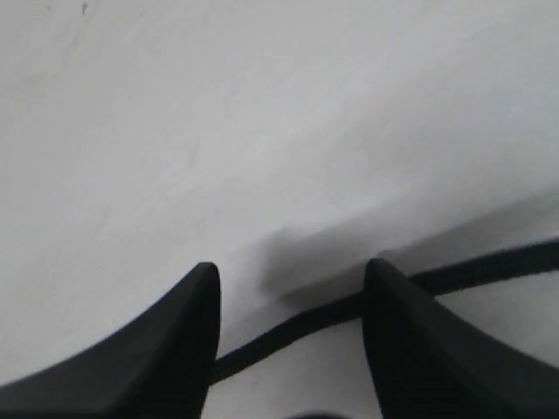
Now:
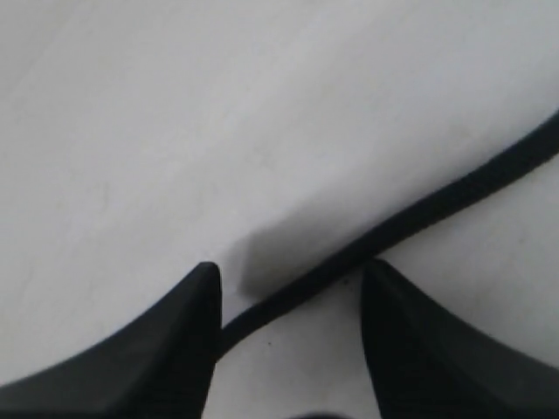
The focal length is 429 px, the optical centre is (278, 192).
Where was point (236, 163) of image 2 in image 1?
[338, 147]
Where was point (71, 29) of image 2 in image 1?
[198, 0]
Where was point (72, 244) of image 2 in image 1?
[162, 203]
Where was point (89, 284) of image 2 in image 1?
[172, 242]
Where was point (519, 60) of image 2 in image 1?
out of view
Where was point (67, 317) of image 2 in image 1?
[146, 271]
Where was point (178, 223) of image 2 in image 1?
[270, 197]
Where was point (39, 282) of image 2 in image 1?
[125, 233]
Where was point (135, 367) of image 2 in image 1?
on the gripper
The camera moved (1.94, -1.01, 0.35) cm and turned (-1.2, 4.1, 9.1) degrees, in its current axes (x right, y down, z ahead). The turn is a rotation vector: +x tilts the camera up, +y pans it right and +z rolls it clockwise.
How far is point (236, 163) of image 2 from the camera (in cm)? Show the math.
Same point in image 1: (338, 147)
Lens distortion: small
With the camera's turn undone = (338, 147) rotated by (1.2, -4.1, -9.1) degrees = (299, 132)
Disparity in x = 299 − 236 = 63 px
Pixels from centre = 299 − 278 = 21 px
Depth = (focal length × move right − pixels from centre × move ahead) ÷ disparity = (429 × 1.94 − 21 × 0.35) ÷ 63 = (832.26 − 7.35) ÷ 63 = 824.91 ÷ 63 = 13.1 cm
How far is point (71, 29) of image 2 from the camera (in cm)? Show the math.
Same point in image 1: (198, 0)
Lens distortion: small
With the camera's turn undone = (198, 0) rotated by (1.2, -4.1, -9.1) degrees = (134, 3)
Disparity in x = 134 − 71 = 63 px
Pixels from centre = 134 − 278 = -144 px
Depth = (focal length × move right − pixels from centre × move ahead) ÷ disparity = (429 × 1.94 − (-144) × 0.35) ÷ 63 = (832.26 − (-50.4)) ÷ 63 = 882.66 ÷ 63 = 14.0 cm
